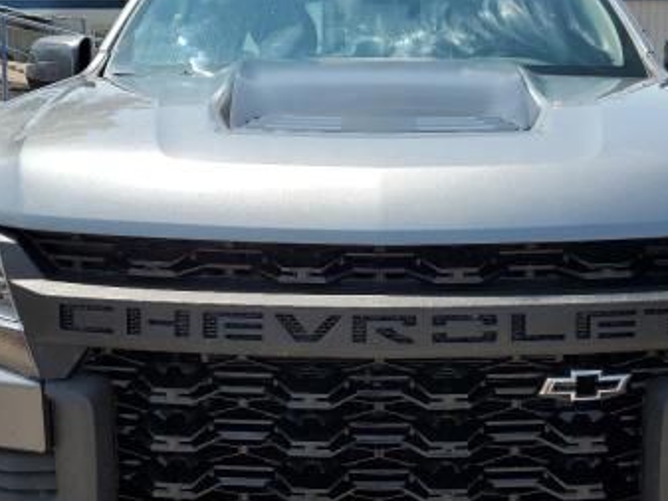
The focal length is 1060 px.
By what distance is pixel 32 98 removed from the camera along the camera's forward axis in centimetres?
257

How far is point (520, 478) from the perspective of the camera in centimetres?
182

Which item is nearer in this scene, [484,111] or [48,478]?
[48,478]

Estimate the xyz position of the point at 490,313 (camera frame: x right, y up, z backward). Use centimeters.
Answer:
(25, -10, -170)

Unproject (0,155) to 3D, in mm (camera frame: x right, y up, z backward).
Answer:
(-614, 174, -1985)

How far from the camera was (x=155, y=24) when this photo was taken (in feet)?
10.5

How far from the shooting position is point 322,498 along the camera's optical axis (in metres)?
1.83

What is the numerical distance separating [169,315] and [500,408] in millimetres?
584

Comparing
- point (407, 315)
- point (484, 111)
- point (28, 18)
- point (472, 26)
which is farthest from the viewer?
point (28, 18)

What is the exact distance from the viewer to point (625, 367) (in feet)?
5.85

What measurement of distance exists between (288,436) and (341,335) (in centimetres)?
24

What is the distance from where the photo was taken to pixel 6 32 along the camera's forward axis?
12183mm

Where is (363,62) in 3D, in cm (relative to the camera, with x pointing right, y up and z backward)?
(8, 48, -272)

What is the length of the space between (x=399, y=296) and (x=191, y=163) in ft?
1.44

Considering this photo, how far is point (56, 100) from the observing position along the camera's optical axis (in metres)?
2.44

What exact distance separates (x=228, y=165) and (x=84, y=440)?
0.53 meters

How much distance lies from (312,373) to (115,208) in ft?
1.40

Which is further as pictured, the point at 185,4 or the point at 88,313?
the point at 185,4

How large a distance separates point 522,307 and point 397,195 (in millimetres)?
275

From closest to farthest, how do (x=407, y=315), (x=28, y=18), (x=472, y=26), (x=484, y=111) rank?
1. (x=407, y=315)
2. (x=484, y=111)
3. (x=472, y=26)
4. (x=28, y=18)

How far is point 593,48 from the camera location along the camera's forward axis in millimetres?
3020

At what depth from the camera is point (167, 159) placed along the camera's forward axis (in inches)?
73.5
